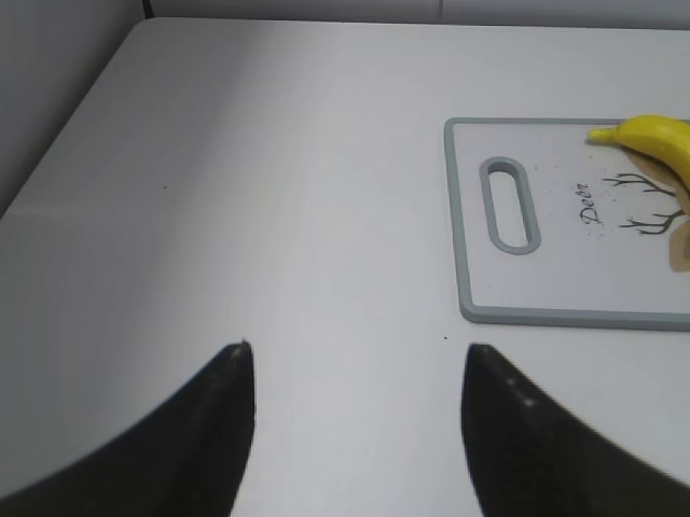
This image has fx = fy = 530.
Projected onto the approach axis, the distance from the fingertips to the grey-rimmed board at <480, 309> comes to 24.4 cm.
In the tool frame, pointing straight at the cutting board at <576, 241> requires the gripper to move down.
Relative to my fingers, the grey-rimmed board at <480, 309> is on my right.
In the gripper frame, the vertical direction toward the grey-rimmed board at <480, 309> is down.
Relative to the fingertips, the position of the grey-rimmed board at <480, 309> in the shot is higher.
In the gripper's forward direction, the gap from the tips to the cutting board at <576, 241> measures 29.6 cm.
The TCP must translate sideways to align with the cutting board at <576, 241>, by 17.7 cm to the right.
